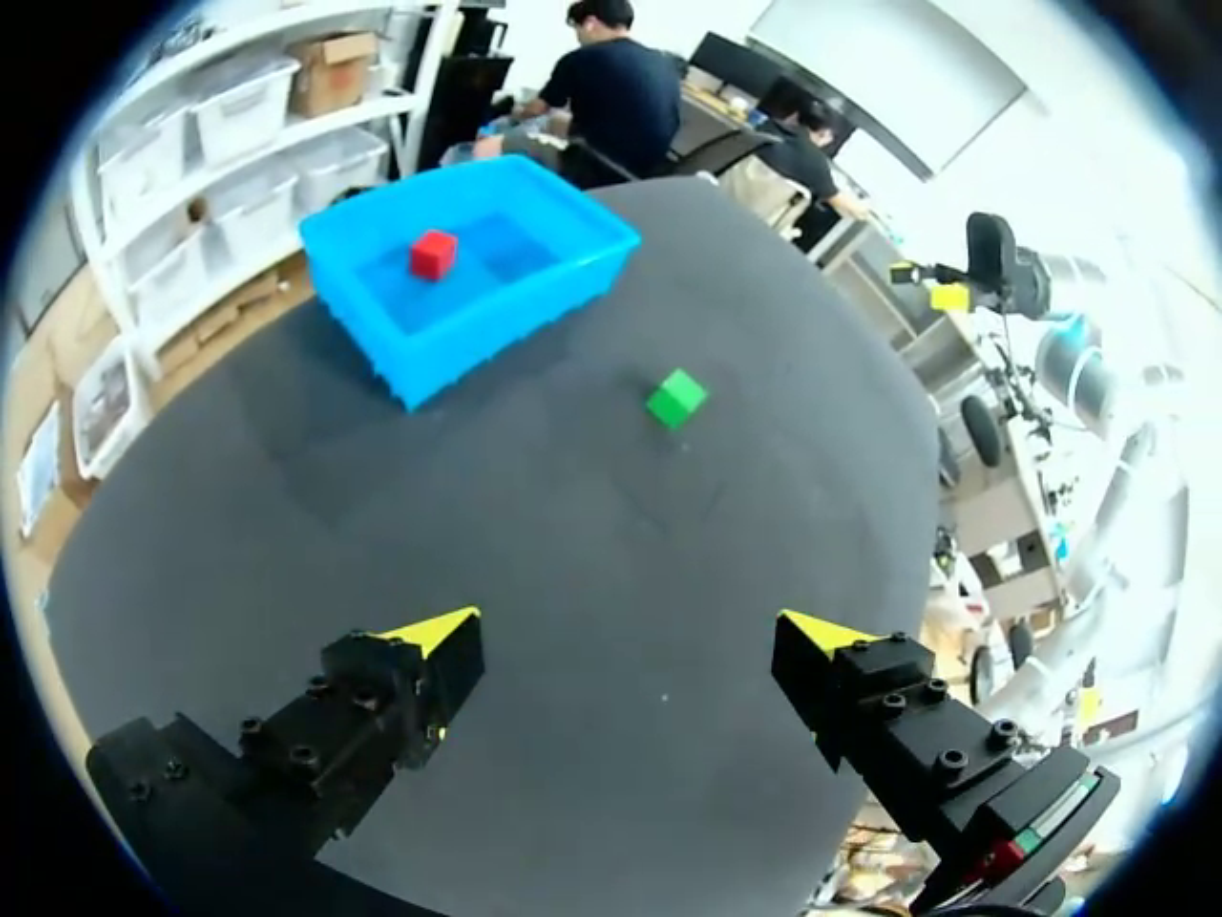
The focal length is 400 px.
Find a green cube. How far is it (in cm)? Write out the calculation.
Position in the image: (676, 400)
Edges: (657, 419), (695, 381)
Size in pixels = sqrt((695 - 657)^2 + (419 - 381)^2) = 54 px
Actual size ≈ 4.2 cm
Distance from the camera = focal length * actual size / size in pixels = 400 * 4.2 / 54 = 31.1 cm
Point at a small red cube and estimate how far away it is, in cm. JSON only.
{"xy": [434, 249], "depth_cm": 25.6}
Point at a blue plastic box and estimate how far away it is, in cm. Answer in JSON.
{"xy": [545, 249], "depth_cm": 34.6}
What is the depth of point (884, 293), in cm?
208.3
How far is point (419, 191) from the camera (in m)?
0.24
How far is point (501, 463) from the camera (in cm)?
24.7
